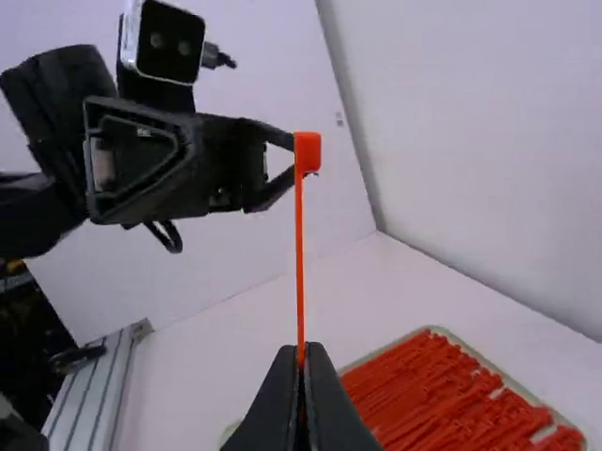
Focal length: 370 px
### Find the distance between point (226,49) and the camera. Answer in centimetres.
76.5

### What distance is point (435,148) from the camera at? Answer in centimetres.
67.6

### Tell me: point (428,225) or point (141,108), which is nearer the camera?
point (141,108)

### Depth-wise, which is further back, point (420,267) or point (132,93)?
point (420,267)

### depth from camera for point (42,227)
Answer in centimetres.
26.3

